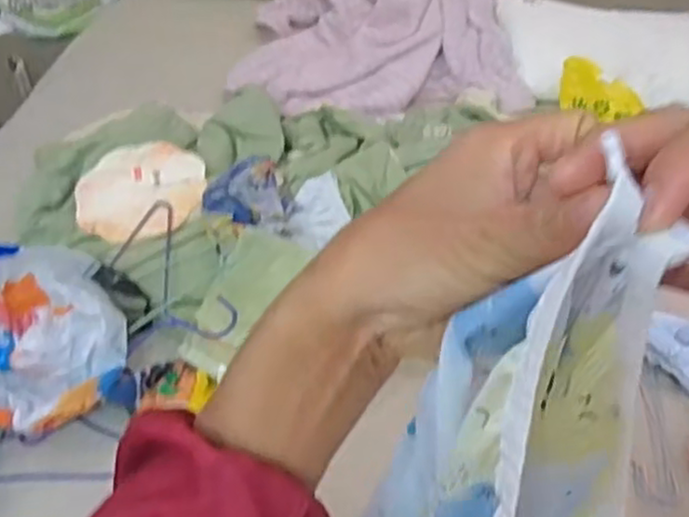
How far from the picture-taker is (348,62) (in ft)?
5.261

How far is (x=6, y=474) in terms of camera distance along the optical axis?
967 mm

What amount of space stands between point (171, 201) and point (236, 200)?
0.417ft

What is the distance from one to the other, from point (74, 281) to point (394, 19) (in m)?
1.093

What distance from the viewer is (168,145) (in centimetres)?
130.3

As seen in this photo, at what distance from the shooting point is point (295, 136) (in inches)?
55.25

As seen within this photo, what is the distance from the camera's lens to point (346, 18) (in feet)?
5.952

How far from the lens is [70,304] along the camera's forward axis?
39.85 inches

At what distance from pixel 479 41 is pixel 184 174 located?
792mm

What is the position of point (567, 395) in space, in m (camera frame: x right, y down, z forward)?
(0.073, 0.044, 0.228)

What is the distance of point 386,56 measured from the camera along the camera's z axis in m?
1.609

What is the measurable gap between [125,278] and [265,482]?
2.983 feet

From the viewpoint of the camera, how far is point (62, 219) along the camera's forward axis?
120.0 cm

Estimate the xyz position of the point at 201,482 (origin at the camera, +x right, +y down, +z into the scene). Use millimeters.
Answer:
(-47, 75, 254)

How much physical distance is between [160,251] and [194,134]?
0.383 metres

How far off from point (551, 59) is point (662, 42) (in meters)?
0.291

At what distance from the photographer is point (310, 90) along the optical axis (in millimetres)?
1599

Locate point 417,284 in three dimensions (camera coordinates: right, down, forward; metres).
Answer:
(0.026, 0.008, 0.240)
